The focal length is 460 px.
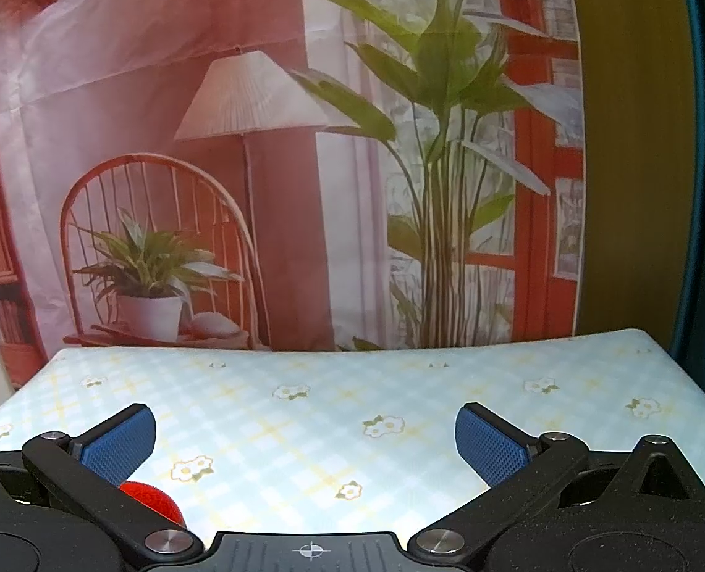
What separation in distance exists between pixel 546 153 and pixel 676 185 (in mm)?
241

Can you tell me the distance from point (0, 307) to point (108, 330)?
336 mm

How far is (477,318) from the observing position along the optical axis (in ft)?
2.28

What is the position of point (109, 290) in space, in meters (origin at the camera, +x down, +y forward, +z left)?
(0.006, 0.784, 0.455)

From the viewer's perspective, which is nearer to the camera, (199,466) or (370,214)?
(199,466)

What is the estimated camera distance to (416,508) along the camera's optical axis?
0.37m

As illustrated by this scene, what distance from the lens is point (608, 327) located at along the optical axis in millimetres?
673

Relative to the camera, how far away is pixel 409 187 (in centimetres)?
65.1

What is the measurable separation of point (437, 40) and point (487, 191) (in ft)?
0.74

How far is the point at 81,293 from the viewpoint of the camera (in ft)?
2.61

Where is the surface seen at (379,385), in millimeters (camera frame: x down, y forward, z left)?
(125, 575, -34)

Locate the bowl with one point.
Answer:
[155, 503]

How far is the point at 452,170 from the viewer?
633 millimetres

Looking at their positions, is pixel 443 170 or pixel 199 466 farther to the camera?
pixel 443 170

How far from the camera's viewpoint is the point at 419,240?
2.214 ft

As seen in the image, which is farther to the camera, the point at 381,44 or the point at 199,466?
the point at 381,44

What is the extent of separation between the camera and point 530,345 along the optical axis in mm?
646

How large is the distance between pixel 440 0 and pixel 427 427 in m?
0.56
